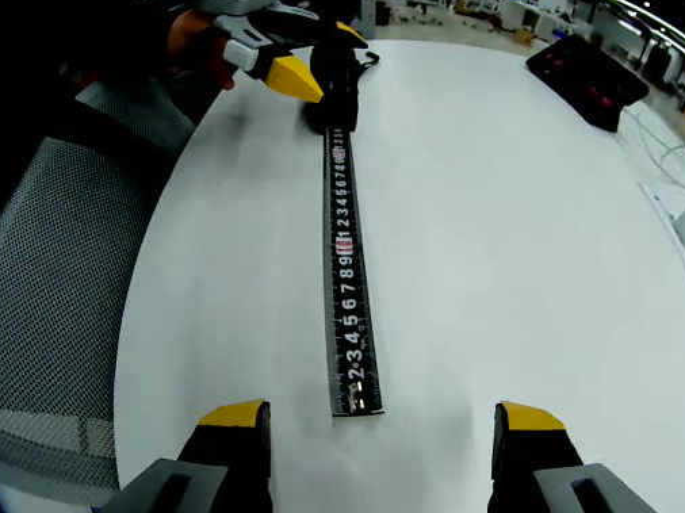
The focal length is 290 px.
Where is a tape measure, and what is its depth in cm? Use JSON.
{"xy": [354, 372], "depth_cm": 14.2}
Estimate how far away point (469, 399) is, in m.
0.146
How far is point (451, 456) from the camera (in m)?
0.130
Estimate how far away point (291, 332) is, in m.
0.165
